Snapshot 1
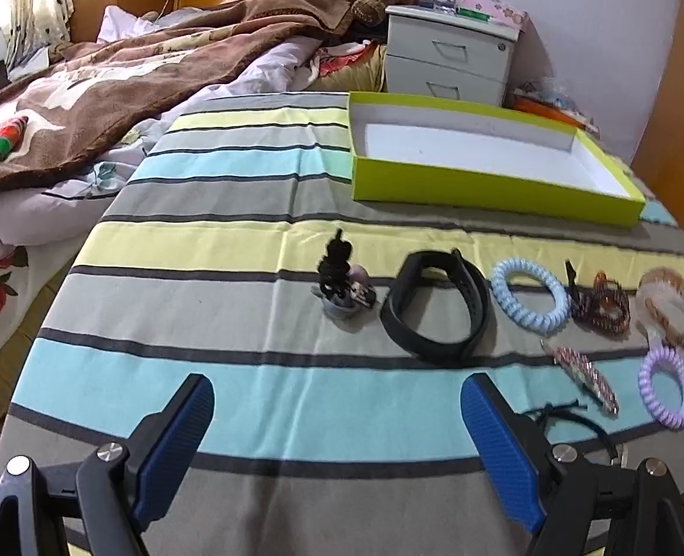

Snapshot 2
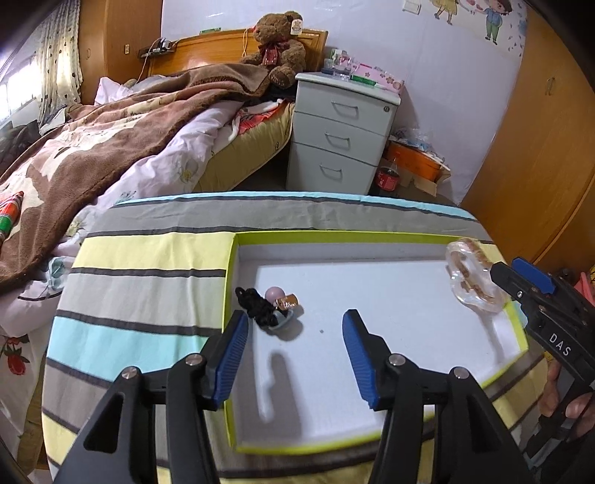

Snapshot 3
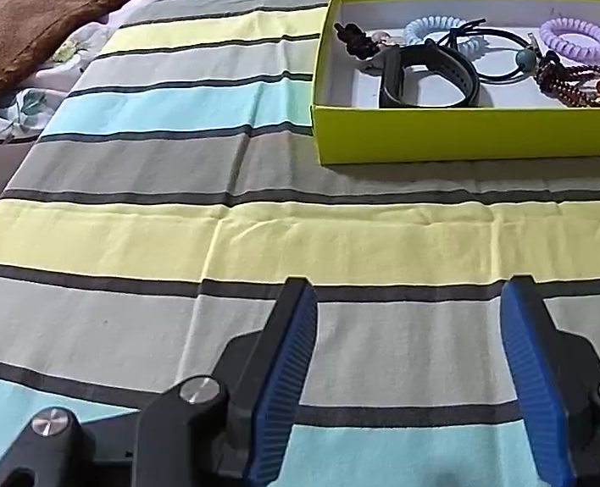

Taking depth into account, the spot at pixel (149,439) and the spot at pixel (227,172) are 19.9 cm apart.
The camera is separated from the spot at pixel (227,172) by 26.3 cm.
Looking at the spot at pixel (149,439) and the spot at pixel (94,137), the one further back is the spot at pixel (94,137).
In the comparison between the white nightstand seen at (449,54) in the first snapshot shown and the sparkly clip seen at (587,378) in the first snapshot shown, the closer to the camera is the sparkly clip.
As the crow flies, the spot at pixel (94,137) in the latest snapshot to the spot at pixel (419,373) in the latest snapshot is 23.6 cm.
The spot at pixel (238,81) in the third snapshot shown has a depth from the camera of 31.8 cm.
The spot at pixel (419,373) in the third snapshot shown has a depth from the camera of 17.9 cm.
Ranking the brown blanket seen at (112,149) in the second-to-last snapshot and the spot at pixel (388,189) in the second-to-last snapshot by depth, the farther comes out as the spot at pixel (388,189) in the second-to-last snapshot.
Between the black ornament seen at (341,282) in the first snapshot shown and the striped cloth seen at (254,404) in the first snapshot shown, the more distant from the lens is the black ornament.
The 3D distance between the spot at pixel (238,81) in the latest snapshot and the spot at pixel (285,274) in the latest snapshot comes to 15.6 cm.
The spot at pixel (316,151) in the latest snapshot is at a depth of 26.3 cm.
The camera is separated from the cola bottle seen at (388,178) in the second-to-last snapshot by 94.4 cm.
